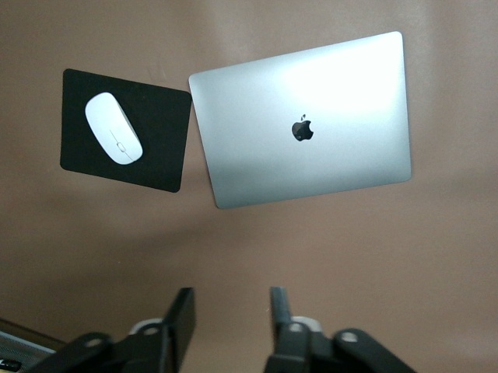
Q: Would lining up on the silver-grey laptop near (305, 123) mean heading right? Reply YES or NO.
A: YES
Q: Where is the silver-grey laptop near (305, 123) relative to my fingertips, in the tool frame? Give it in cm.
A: Move the gripper 8.9 centimetres right, 13.4 centimetres up and 29.4 centimetres forward.
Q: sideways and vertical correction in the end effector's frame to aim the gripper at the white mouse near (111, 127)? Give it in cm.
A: Aligning the claw with the white mouse near (111, 127) in the gripper's own frame takes 20.2 centimetres left and 13.0 centimetres up.
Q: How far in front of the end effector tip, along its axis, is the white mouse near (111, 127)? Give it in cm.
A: Looks like 30.3 centimetres.
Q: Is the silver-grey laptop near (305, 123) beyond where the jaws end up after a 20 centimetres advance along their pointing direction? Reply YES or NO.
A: YES
